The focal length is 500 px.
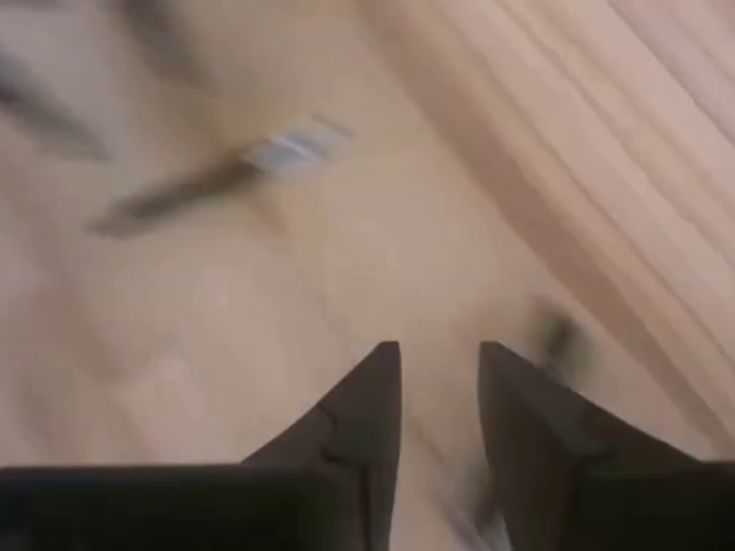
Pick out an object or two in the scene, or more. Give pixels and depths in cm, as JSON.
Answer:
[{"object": "brush", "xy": [209, 182], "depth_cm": 31.2}]

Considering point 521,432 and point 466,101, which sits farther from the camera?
point 466,101

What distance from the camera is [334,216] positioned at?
0.990 ft

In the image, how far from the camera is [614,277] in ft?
0.923

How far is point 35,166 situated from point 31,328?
103mm

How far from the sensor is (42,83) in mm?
335

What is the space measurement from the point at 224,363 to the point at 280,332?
37 mm

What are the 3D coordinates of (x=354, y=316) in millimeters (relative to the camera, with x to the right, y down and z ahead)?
(-7, 24, 289)

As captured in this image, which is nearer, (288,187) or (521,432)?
(521,432)

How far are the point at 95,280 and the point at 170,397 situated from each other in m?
0.085

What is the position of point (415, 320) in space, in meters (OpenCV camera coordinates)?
(0.028, 0.026, 0.286)

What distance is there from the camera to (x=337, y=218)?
11.87 inches

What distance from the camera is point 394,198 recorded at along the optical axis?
11.85 inches

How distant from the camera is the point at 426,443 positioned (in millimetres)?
273

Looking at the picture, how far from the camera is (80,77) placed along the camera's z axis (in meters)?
0.333

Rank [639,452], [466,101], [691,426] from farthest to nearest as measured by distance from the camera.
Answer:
[466,101] → [691,426] → [639,452]

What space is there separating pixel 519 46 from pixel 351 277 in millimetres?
183

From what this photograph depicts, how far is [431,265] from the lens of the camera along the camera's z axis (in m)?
0.291
